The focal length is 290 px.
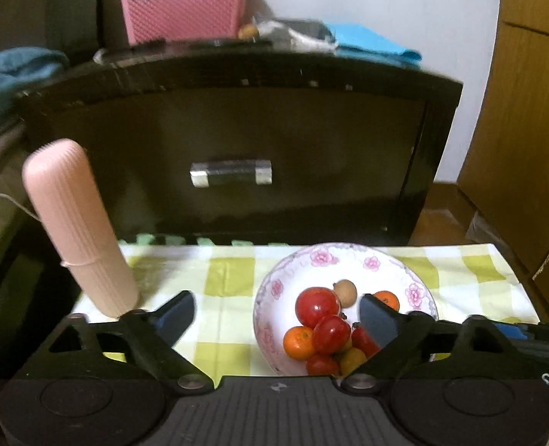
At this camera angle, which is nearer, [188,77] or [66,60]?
[188,77]

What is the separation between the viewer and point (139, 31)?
0.389 metres

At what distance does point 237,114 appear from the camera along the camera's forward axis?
28.7 centimetres

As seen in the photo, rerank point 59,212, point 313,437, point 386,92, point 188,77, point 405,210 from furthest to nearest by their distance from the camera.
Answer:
1. point 405,210
2. point 386,92
3. point 188,77
4. point 59,212
5. point 313,437

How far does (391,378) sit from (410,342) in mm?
20

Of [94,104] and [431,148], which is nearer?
[94,104]

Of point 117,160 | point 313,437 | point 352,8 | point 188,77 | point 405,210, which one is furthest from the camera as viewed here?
point 352,8

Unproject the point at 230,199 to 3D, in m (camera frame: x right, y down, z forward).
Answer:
(-0.055, -0.029, 0.358)

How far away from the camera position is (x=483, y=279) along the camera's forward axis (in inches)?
11.78

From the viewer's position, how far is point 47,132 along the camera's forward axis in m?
0.261

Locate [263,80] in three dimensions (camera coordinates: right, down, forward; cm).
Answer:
(-1.1, -14.3, 26.4)

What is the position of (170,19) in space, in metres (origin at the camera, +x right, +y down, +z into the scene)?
(-0.182, -0.357, 0.383)

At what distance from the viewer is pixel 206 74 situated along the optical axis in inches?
9.96

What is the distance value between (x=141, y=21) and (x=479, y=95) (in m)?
0.920

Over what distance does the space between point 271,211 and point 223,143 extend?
4.45 inches

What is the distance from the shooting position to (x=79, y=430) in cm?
3.5

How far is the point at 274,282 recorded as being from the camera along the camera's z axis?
0.288m

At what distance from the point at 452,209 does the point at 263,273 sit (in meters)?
0.868

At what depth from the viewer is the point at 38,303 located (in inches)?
11.35

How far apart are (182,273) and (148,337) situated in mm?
256

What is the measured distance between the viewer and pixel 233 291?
12.20 inches

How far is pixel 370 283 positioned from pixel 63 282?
1.352 feet
